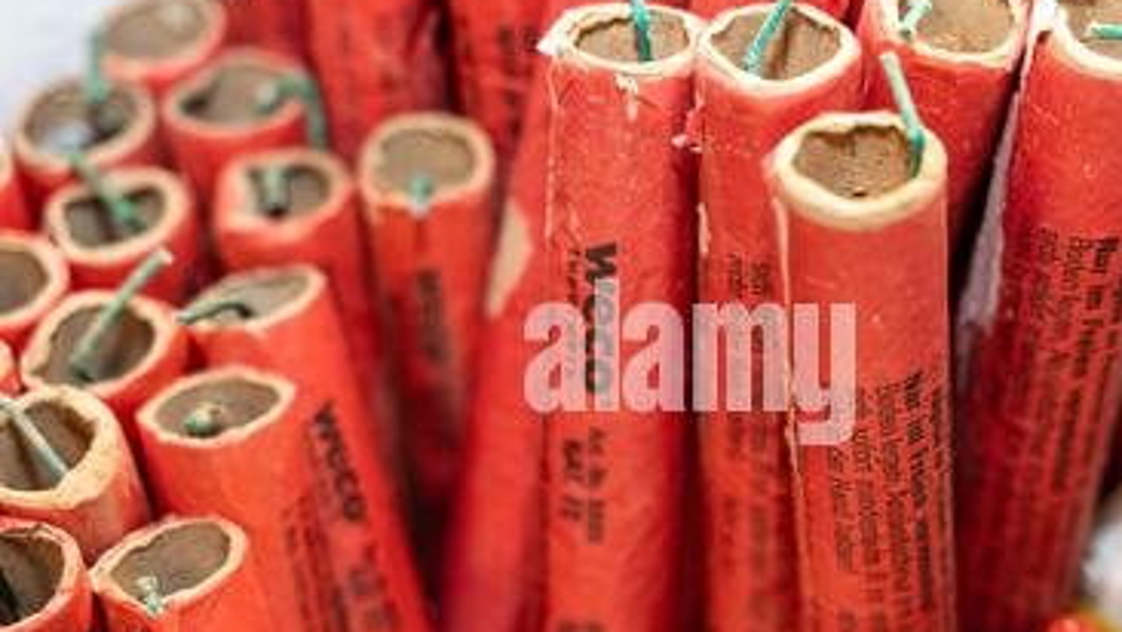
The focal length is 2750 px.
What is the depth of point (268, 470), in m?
0.32
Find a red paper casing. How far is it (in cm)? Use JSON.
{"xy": [614, 437], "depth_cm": 32.6}
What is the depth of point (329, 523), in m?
0.34
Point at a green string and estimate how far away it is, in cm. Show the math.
Position in the image: (114, 314)
Opposite edges: (75, 372), (164, 250)
Size in the image = sqrt((164 - 75)^2 + (372 - 250)^2) = 151 px
Real size ≈ 1.8 cm
Depth = focal length * real size / size in the image = 2750 * 1.8 / 151 = 32.8 cm
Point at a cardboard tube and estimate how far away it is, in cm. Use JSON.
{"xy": [758, 437], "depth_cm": 32.3}
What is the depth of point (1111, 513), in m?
0.35
